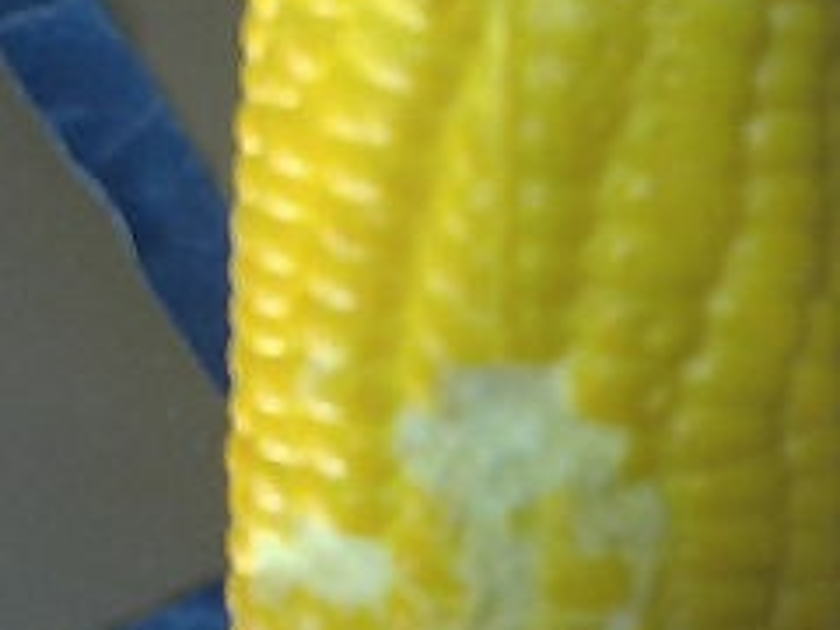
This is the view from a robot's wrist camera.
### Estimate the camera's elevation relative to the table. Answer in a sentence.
It's 14.1 cm up.

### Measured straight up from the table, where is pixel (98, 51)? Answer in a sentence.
Its height is 0.0 cm.

